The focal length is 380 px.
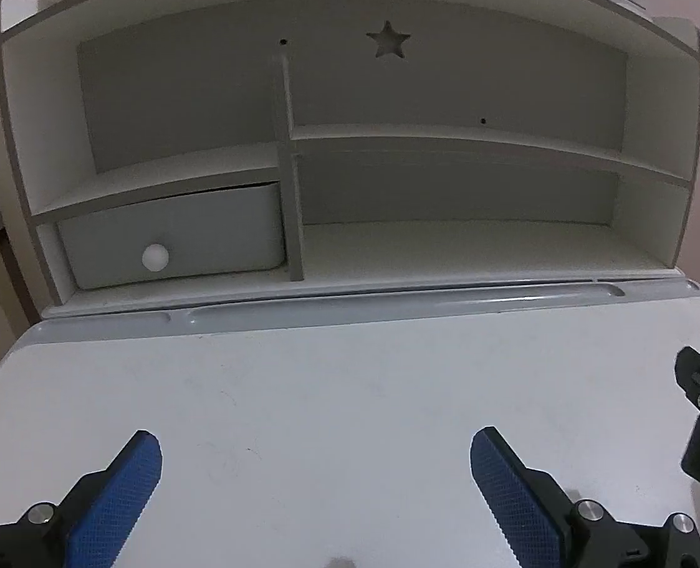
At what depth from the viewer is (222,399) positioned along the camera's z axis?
212 mm

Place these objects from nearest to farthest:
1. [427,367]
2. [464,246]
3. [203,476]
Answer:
[203,476], [427,367], [464,246]

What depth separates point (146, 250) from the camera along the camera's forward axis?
1.023 ft

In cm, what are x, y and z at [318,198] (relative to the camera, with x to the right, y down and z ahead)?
(-3.7, -10.4, 45.9)

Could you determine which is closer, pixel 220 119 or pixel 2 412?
pixel 2 412

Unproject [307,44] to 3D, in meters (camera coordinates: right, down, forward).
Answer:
(-0.043, -0.293, 0.398)

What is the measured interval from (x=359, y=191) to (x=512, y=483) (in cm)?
41.7

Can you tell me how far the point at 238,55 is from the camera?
38.4 cm

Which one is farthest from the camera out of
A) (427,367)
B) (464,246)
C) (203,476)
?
(464,246)

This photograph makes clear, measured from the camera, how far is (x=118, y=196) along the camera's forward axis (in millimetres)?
280

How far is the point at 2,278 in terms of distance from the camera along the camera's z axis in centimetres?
42.7

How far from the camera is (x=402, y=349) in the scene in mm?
255

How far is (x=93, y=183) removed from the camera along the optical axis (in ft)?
1.136

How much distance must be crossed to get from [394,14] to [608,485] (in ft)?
1.657

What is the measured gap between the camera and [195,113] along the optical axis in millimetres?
399

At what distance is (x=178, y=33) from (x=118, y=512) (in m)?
0.491

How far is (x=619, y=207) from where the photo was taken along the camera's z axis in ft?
1.487

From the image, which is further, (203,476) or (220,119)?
(220,119)

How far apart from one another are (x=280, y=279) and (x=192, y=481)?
0.206m

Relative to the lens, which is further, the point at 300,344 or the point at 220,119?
the point at 220,119

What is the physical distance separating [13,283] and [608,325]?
0.792m

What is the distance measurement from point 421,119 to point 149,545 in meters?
0.498

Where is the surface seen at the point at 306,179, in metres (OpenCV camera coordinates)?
(-0.050, -0.127, 0.449)
